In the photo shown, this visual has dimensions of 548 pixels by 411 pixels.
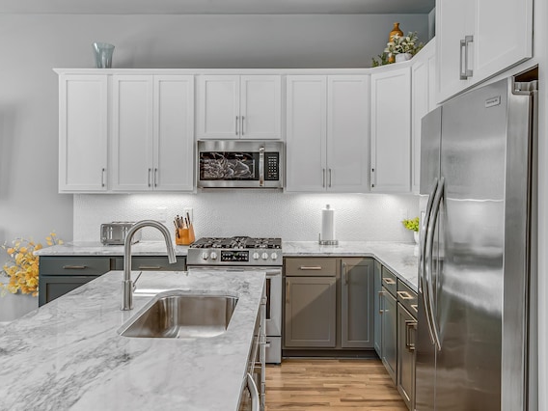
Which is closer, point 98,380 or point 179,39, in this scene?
point 98,380

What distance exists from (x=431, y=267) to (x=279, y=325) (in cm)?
196

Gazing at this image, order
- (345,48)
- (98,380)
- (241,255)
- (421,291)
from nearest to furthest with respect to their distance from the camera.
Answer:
(98,380) < (421,291) < (241,255) < (345,48)

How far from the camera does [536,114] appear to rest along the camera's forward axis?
4.52ft

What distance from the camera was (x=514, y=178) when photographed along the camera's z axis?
141 cm

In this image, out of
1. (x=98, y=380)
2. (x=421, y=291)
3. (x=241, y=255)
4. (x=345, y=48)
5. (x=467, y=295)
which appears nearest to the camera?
(x=98, y=380)

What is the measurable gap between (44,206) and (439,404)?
381 cm

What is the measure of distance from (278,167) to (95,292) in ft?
7.07

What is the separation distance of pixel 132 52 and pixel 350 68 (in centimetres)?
206

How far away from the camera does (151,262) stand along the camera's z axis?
370cm

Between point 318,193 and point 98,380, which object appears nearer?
point 98,380

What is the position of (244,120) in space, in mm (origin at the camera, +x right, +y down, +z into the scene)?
(-253, -735, 3955)

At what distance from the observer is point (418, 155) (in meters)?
3.58

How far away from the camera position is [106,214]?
4344mm

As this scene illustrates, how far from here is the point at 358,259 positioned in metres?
3.73

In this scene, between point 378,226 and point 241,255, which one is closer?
point 241,255

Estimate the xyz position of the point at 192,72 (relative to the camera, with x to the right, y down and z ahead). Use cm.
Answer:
(-70, -114, 395)

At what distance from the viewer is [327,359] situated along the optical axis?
3785mm

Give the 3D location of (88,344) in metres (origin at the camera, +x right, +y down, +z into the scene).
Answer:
(-0.57, 0.43, 1.41)

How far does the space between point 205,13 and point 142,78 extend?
92cm

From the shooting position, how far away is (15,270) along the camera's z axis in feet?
13.7

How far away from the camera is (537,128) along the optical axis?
1368mm

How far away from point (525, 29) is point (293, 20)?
3206 millimetres
